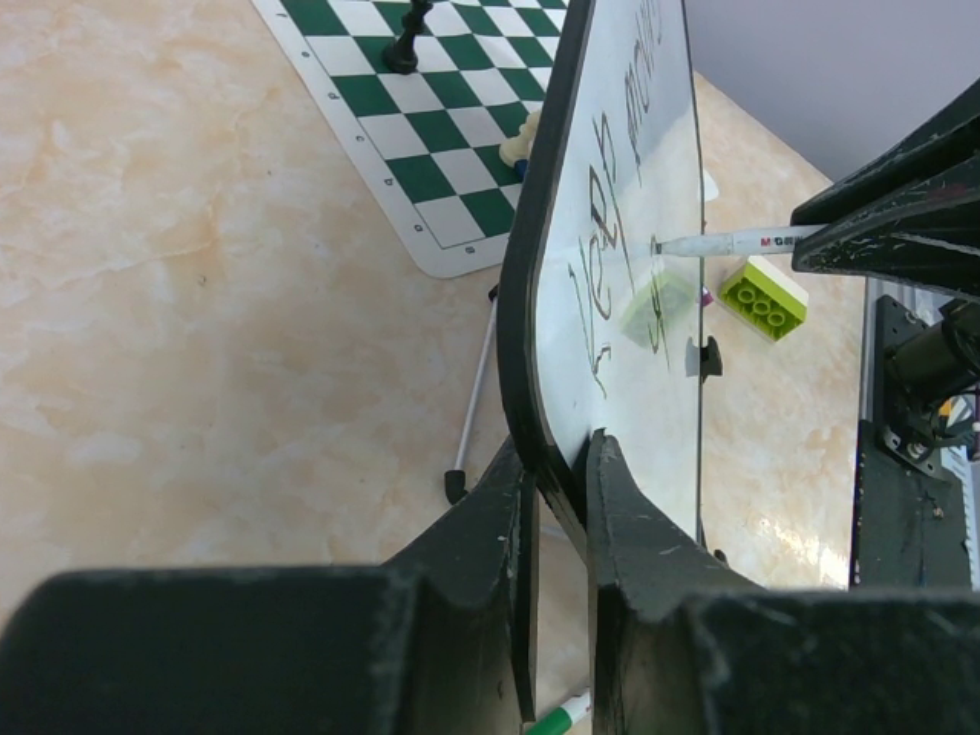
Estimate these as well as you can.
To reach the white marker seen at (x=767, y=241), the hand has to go right.
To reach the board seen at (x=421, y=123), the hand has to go left.
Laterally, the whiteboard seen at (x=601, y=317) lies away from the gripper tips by 10 mm right.
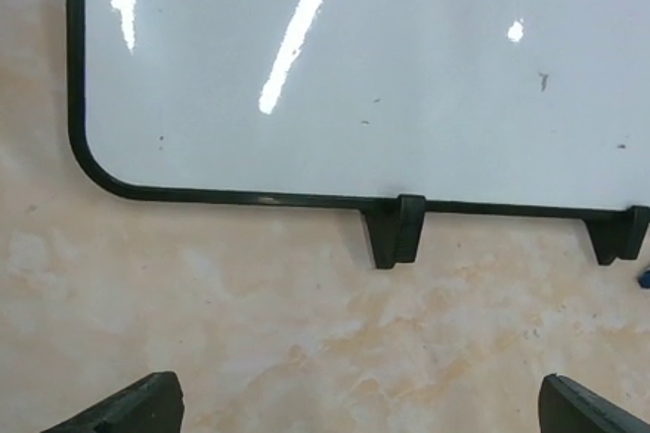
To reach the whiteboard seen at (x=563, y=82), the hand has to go right.
